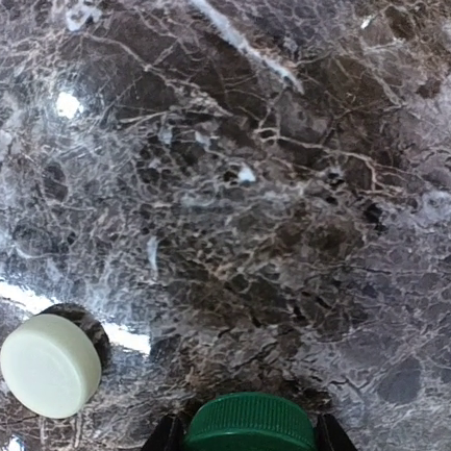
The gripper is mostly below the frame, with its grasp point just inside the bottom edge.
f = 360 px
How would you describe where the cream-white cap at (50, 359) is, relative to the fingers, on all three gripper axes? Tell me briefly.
About 0.054 m left, 0.024 m up and 0.001 m forward.
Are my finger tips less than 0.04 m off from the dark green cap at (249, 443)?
yes
